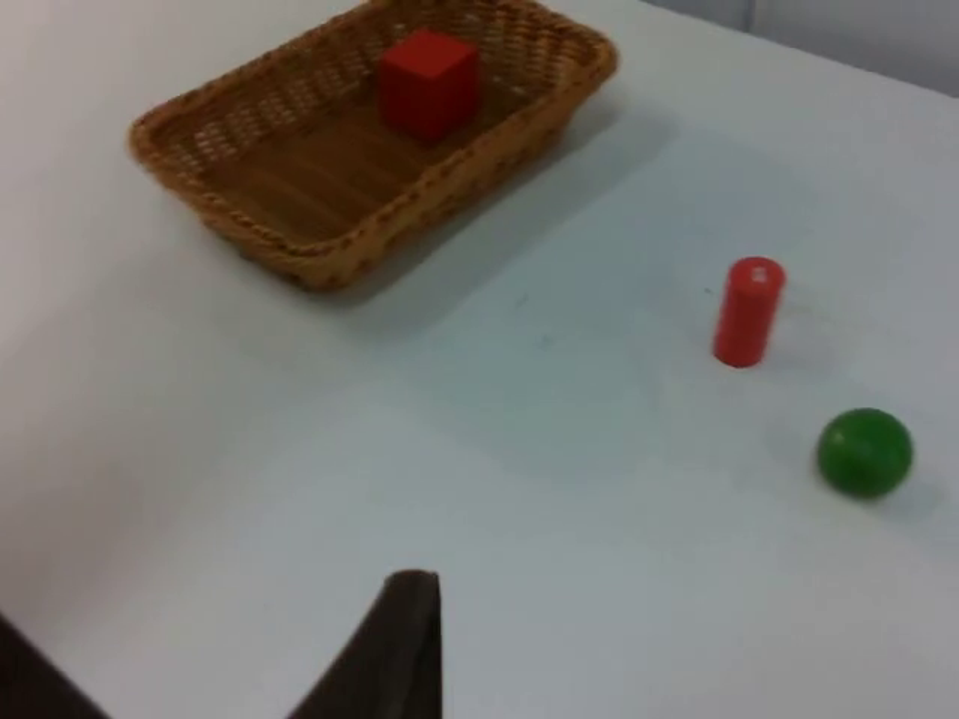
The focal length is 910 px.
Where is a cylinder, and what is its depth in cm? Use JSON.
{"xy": [746, 312], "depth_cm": 47.4}
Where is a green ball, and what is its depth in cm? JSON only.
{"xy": [863, 451], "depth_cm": 42.7}
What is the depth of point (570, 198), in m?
0.606
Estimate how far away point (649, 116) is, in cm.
66.6
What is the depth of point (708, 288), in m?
0.545
